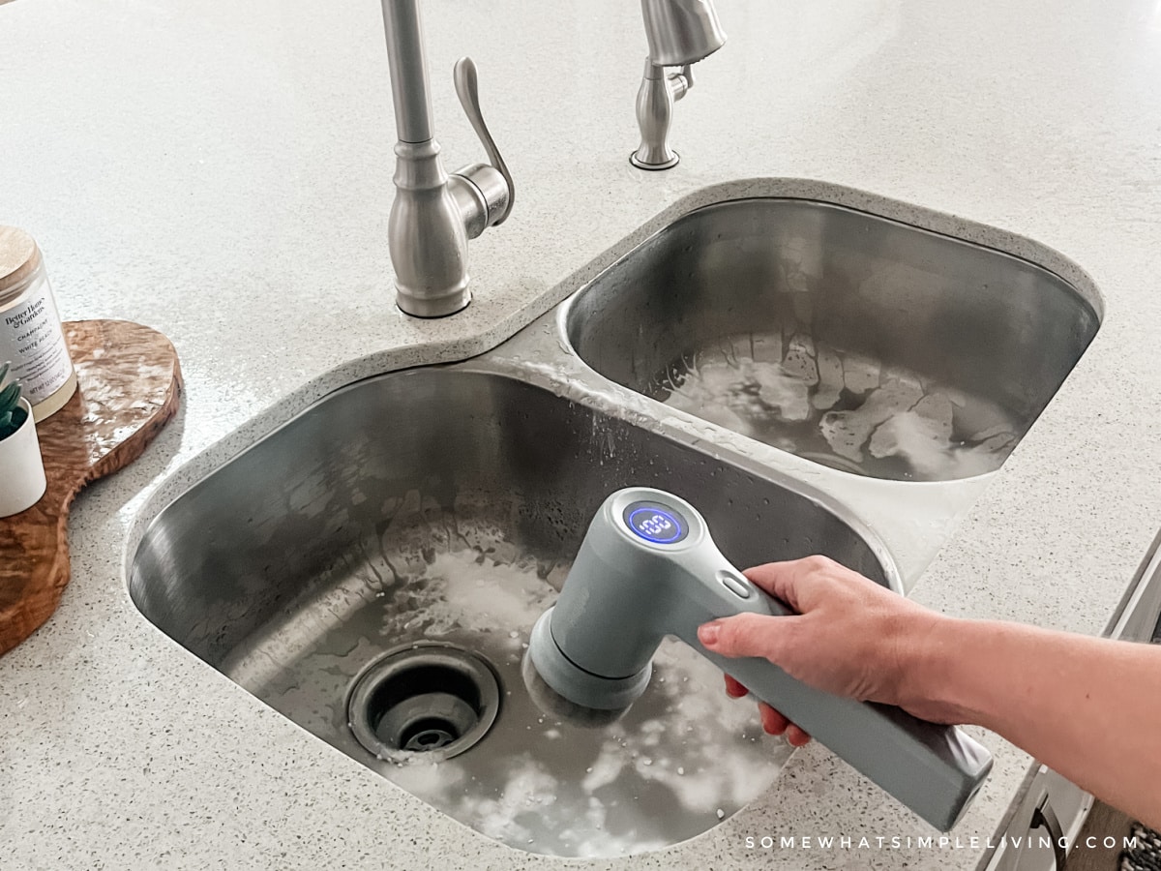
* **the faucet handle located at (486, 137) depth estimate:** 115.7 centimetres
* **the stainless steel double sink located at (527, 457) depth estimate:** 120.9 centimetres
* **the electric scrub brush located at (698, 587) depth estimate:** 87.1 centimetres
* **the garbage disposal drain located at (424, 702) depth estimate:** 117.5 centimetres
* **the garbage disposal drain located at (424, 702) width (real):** 11.1 centimetres
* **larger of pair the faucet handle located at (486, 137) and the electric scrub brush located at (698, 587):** the electric scrub brush
